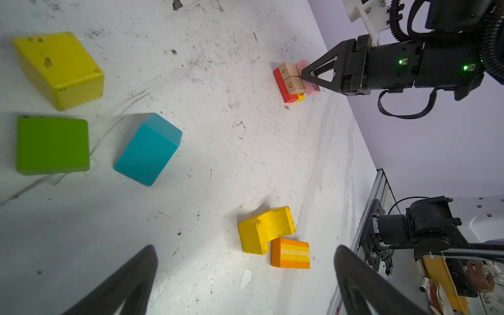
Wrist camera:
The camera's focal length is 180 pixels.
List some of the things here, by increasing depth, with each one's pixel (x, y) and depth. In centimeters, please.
green block: [46, 145]; 10.3 cm
yellow block: [58, 64]; 10.5 cm
teal block: [156, 140]; 13.4 cm
yellow block: [255, 232]; 17.0 cm
orange block: [285, 253]; 20.5 cm
wooden block: [287, 70]; 30.5 cm
wooden block: [288, 98]; 32.1 cm

